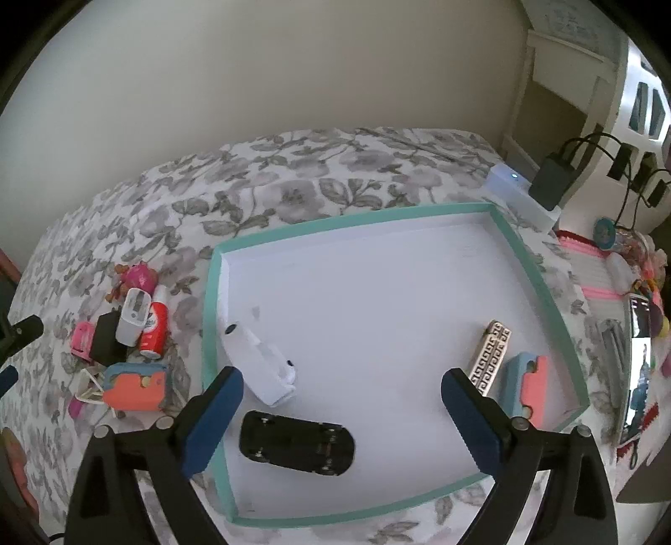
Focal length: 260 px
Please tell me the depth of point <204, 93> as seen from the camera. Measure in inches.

12.3 inches

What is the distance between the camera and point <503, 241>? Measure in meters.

0.228 meters

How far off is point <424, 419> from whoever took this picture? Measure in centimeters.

16.2 centimeters

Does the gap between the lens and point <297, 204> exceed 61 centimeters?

no

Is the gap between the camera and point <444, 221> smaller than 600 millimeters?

yes

